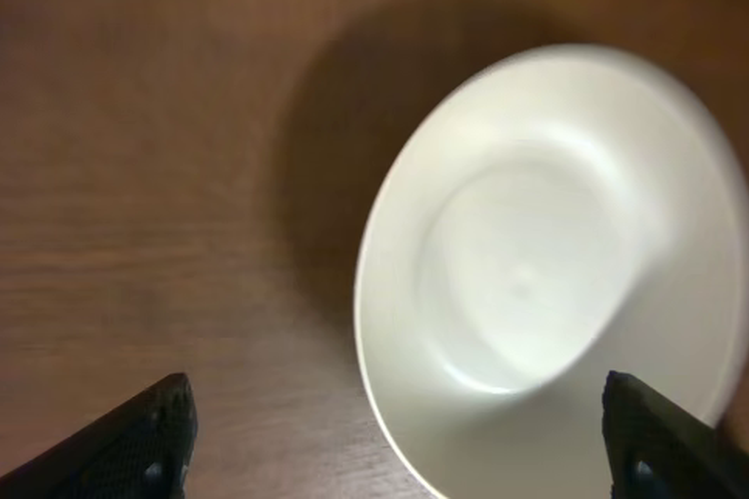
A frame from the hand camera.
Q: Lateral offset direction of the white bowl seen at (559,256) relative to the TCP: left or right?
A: Right for the white bowl seen at (559,256).
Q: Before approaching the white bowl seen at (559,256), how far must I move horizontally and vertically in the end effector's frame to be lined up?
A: It's 9.1 cm right and 5.9 cm down.
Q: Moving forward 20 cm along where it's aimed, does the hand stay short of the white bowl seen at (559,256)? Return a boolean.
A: False
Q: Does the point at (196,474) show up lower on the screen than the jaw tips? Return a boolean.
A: True.
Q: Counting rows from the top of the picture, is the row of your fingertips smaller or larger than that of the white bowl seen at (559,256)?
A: The row number is larger for the fingertips.
